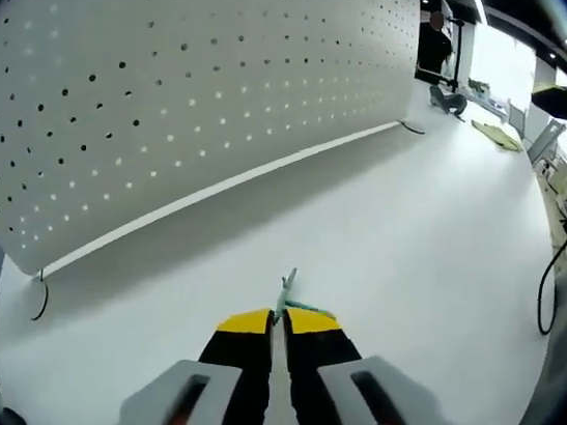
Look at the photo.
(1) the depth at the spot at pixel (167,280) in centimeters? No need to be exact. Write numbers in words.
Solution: fifteen centimetres
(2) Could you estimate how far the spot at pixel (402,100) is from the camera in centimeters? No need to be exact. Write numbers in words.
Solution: thirty-six centimetres
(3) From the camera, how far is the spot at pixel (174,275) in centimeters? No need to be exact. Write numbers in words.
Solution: sixteen centimetres
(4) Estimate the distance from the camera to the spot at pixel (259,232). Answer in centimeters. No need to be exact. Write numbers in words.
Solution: nineteen centimetres
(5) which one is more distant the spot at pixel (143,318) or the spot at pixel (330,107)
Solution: the spot at pixel (330,107)
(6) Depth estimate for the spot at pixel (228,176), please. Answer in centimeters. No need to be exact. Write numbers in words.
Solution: twenty-three centimetres
